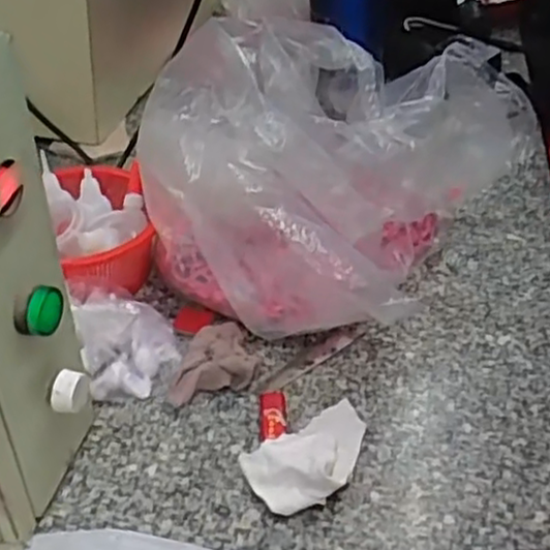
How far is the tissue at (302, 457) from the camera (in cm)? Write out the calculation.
Edge pixels: (249, 486), (365, 425)
Real size ≈ 8.7 cm
Size in pixels = √((365 − 249)² + (486 − 425)²) = 131 px
Focal length ≈ 740 px
Distance = focal length × real size / size in pixels = 740 × 8.7 / 131 = 49.1 cm
